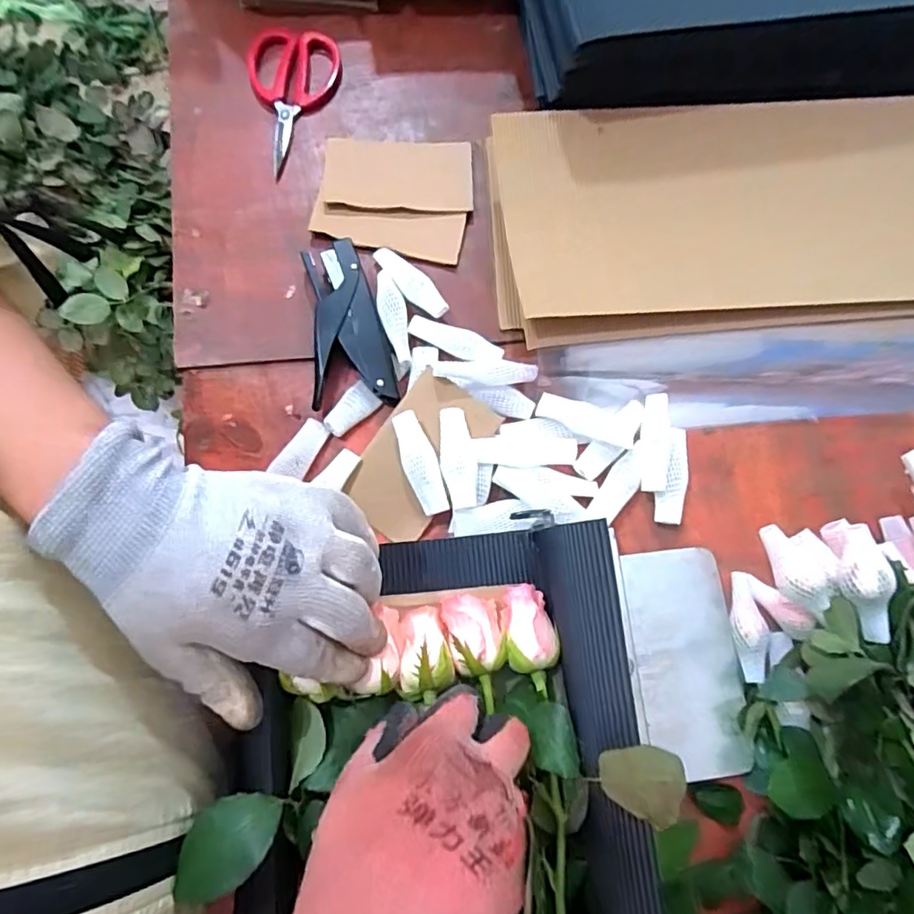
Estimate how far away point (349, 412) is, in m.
0.49
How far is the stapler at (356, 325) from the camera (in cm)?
50.0
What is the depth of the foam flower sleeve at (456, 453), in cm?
47.6
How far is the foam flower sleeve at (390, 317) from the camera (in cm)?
50.4
